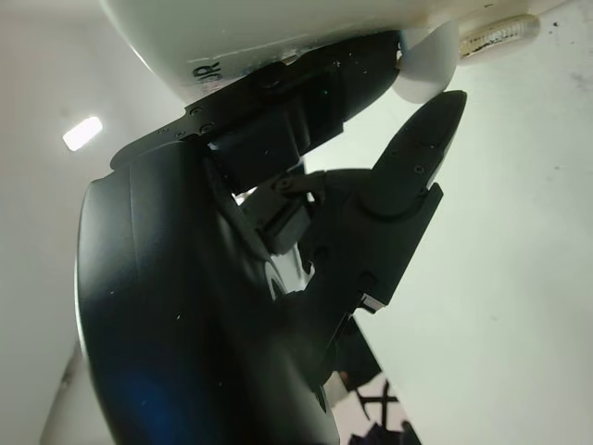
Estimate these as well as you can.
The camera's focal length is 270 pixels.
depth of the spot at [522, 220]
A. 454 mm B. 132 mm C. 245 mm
B
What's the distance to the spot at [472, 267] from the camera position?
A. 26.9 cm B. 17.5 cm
B
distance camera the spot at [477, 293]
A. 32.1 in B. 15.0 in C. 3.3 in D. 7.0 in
D
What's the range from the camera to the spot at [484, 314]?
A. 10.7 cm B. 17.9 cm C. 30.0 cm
B
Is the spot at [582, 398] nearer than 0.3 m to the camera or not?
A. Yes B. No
A
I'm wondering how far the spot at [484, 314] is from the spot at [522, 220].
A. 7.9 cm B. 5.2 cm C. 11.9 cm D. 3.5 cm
A
